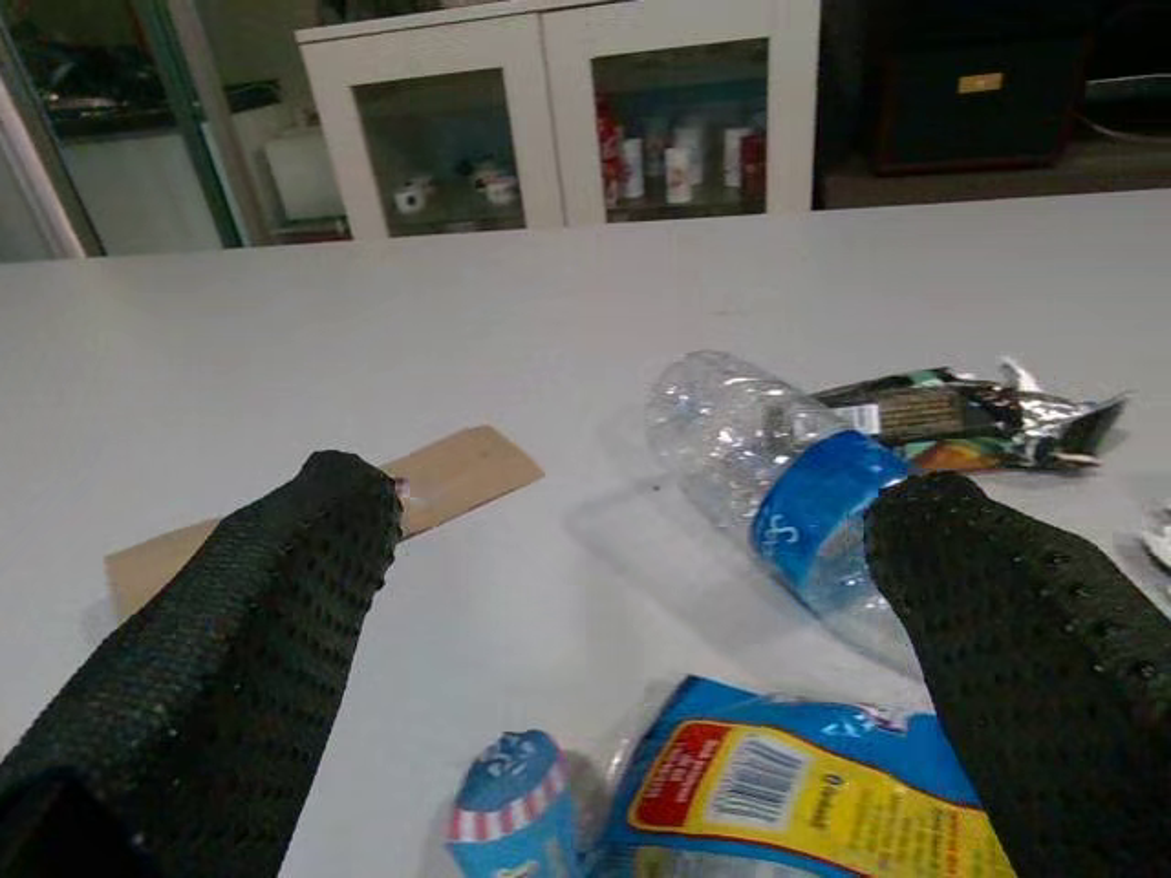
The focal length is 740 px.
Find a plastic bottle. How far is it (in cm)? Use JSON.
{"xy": [778, 474], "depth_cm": 21.6}
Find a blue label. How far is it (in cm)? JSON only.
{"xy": [838, 474], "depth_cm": 20.6}
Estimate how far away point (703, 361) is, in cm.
25.4
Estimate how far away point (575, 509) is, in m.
0.283
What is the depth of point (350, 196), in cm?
108.7
